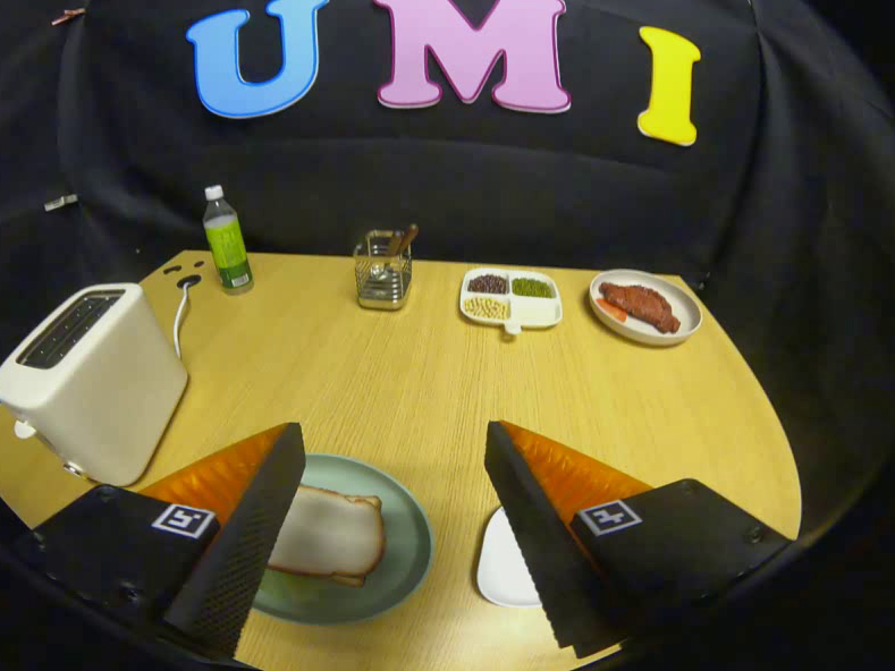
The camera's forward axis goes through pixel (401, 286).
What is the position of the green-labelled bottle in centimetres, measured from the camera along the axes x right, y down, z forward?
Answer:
(-29.8, -12.2, 56.1)
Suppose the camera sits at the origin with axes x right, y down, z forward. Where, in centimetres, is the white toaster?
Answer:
(-27.2, 9.2, 23.1)
